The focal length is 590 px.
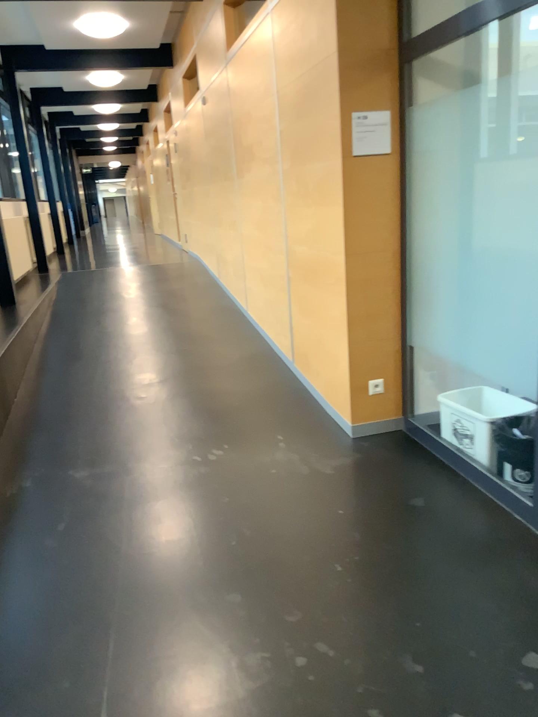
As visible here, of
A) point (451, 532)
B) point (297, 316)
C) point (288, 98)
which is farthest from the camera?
point (297, 316)

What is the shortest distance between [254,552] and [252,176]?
3437 mm

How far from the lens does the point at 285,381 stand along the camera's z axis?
4383mm

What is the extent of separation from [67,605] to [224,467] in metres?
1.15

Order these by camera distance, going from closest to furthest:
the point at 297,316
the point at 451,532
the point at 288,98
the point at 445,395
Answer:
the point at 451,532 → the point at 445,395 → the point at 288,98 → the point at 297,316

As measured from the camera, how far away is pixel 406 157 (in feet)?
10.2

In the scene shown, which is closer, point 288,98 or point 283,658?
point 283,658

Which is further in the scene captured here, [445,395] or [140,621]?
[445,395]

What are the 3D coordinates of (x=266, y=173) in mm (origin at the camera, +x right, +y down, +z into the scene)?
(-12, -1359, 4562)

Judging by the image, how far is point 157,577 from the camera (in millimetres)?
2293

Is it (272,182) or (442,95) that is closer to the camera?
(442,95)

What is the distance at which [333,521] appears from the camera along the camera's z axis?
260 cm

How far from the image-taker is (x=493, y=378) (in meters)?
2.57

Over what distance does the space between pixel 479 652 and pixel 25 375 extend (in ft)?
12.6

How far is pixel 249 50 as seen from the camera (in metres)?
4.67

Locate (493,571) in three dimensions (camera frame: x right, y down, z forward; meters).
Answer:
(0.83, 0.81, 2.18)

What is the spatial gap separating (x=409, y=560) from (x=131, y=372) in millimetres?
2925

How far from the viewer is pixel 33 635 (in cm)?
204

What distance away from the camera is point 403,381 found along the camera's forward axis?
11.2ft

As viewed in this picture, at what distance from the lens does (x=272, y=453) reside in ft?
10.8

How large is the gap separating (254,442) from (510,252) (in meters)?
1.77

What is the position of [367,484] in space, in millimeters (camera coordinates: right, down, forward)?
(485, 654, 2902)

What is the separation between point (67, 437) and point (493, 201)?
9.02 feet
